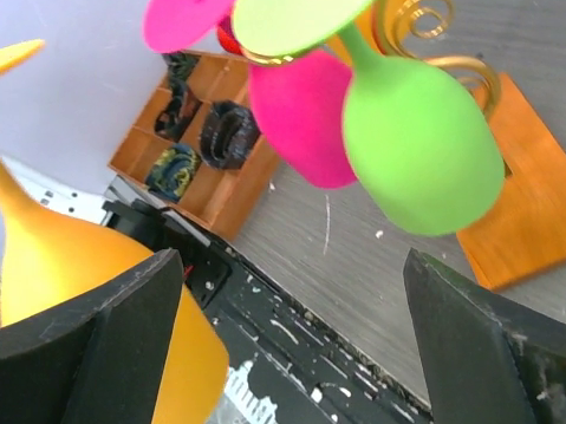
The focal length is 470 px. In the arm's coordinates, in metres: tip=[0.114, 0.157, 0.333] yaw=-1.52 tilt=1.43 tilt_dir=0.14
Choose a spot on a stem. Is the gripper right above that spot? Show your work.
Stem: pixel (10, 194)
Spot straight below the gripper: (510, 392)
Error right in the image ≈ -0.091 m
Error up in the image ≈ 0.030 m
Image right, in the arm's axes = (cos(yaw), sin(yaw)) = (cos(-1.52), sin(-1.52)) = (0.051, -0.999)
Image up, in the arm's axes = (-sin(yaw), cos(yaw)) = (0.999, 0.051)
Move = error right × image right + error up × image up = -0.091 × (0.051, -0.999) + 0.030 × (0.999, 0.051) = (0.025, 0.092) m
Goal = tip + move = (0.114, 0.157) + (0.025, 0.092) = (0.139, 0.249) m
Length of the move = √(0.025² + 0.092²) = 0.095 m
Lined up (within 0.02 m)? 0.095 ≥ 0.02, so no
